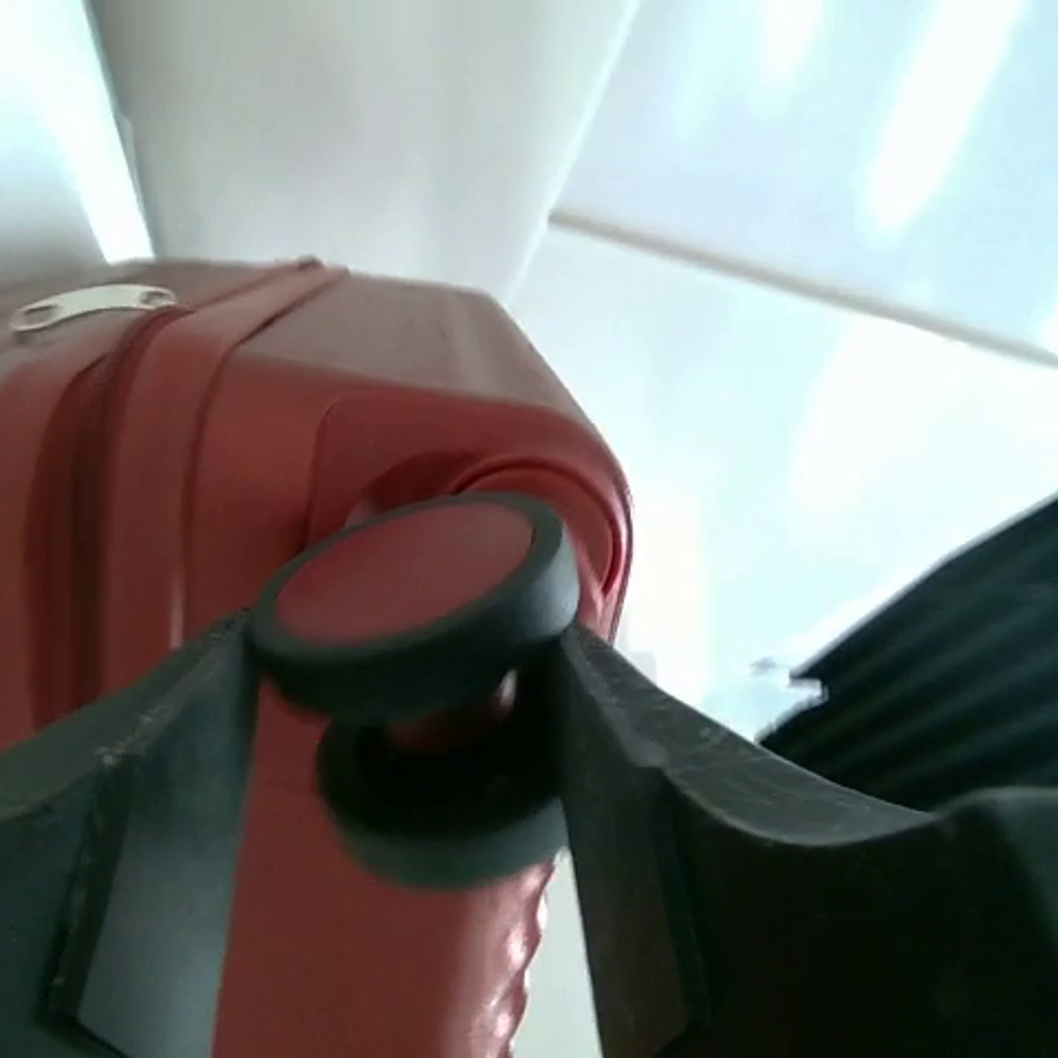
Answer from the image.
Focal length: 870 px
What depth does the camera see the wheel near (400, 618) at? 127 millimetres.
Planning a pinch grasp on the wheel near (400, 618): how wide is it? 51 millimetres.
